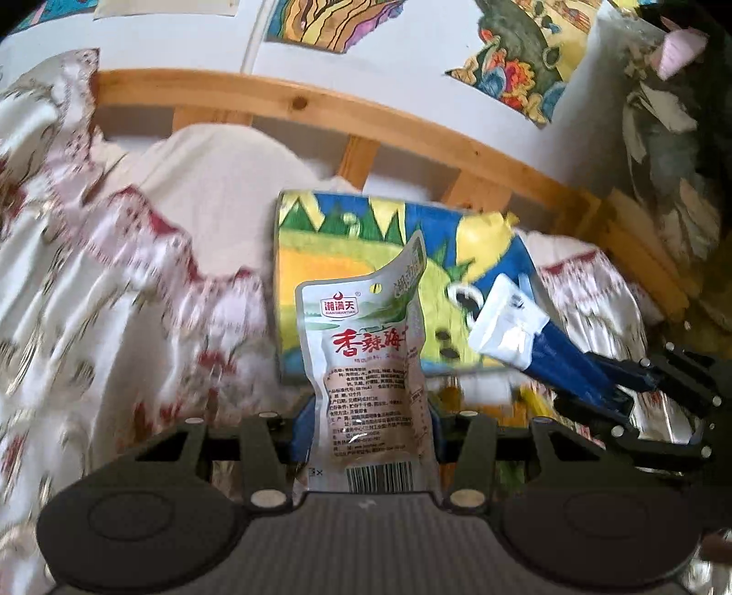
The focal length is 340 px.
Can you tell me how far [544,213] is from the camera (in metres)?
0.60

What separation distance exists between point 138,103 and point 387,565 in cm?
54.5

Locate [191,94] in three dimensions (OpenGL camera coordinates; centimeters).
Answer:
(-24.0, 30.2, -33.8)

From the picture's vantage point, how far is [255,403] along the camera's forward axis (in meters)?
0.26

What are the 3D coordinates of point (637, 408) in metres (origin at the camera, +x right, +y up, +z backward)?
(0.385, -0.128, -0.359)

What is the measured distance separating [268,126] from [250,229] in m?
0.17

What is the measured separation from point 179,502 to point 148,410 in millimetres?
211

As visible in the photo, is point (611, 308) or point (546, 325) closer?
point (546, 325)

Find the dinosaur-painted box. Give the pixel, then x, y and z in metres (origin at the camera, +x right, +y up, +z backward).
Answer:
(357, 256), at (-0.014, 0.075, -0.408)

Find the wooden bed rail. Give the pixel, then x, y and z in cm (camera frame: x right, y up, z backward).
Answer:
(412, 128), at (6.4, 27.6, -43.6)

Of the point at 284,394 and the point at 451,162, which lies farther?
the point at 451,162

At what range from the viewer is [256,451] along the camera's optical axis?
77 millimetres

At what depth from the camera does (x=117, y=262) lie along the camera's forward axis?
236 mm

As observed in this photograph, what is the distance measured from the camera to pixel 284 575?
0.04 m

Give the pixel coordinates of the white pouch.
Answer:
(371, 366)

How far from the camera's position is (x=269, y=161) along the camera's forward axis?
38.5 centimetres

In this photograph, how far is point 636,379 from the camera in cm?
16.1

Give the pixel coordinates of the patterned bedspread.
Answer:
(115, 293)

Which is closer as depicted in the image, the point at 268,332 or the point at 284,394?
the point at 284,394

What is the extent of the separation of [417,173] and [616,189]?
48.2cm

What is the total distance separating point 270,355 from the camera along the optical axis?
0.30 meters

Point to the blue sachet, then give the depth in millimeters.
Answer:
(545, 343), 167 millimeters
